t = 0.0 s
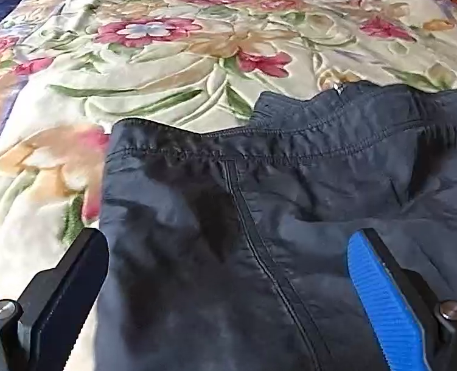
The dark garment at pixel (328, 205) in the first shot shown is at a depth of 10 inches.
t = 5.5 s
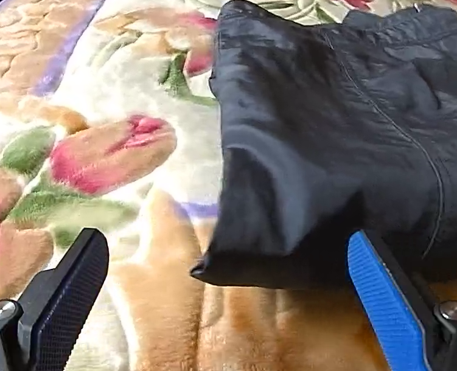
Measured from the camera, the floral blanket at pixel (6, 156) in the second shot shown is 8 inches away.
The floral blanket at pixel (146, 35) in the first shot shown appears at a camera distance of 25 inches.
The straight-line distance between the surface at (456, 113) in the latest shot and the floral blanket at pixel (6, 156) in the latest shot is 11 inches.
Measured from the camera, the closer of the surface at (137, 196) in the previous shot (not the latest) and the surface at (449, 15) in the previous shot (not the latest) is the surface at (137, 196) in the previous shot (not the latest).
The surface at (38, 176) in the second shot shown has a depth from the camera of 8 inches.
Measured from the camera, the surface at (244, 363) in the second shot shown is 5 inches away.
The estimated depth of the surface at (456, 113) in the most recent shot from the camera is 8 inches.
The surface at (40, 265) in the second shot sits 6 inches from the camera.
